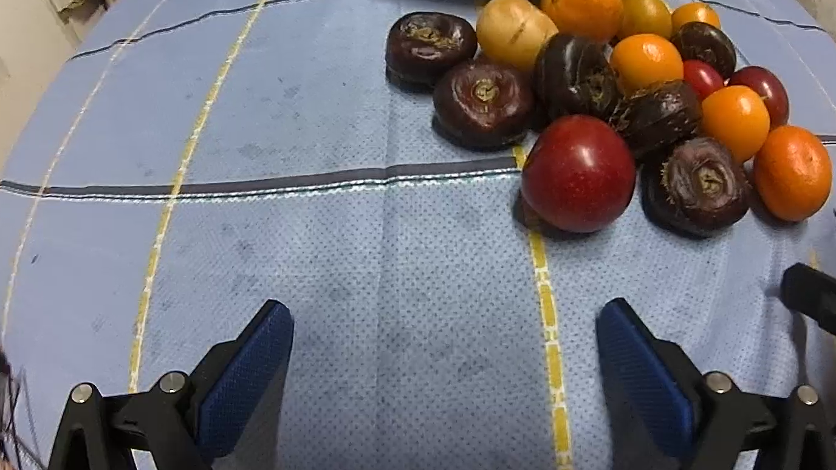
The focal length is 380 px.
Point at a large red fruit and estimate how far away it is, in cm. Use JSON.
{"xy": [578, 174], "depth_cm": 10.4}
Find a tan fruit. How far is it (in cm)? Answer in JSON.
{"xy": [516, 31], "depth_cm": 14.4}
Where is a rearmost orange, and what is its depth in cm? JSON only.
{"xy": [582, 3], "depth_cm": 15.7}
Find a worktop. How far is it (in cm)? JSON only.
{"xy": [267, 104], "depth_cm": 17.0}
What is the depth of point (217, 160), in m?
0.152
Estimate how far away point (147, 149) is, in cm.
15.9
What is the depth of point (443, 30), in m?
0.159
